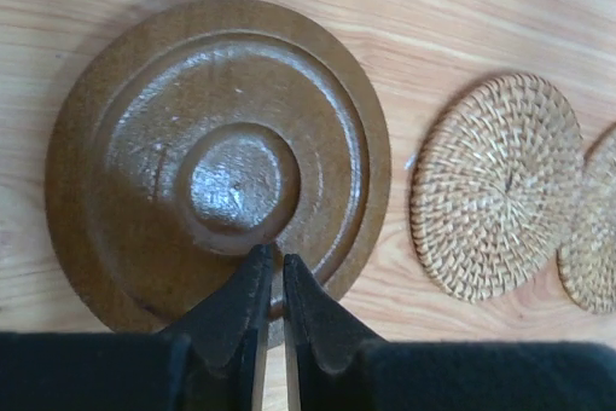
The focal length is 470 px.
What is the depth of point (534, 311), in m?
0.24
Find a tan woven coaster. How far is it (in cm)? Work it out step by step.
Location: (498, 177)
Endpoints: (467, 300), (524, 74)
Span in pixels = √((524 − 467)² + (300 − 74)²) = 233 px
Physical span ≈ 9.9 cm
Distance from the camera = focal length × physical span ÷ span in pixels = 470 × 9.9 ÷ 233 = 20.0 cm
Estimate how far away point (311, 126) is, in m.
0.15
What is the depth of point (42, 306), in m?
0.13
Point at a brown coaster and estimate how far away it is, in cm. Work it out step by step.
Location: (224, 129)
Endpoints: (46, 188), (385, 129)
Span in pixels = √((385 − 46)² + (188 − 129)²) = 344 px
Physical span ≈ 10.7 cm
Distance from the camera = focal length × physical span ÷ span in pixels = 470 × 10.7 ÷ 344 = 14.6 cm
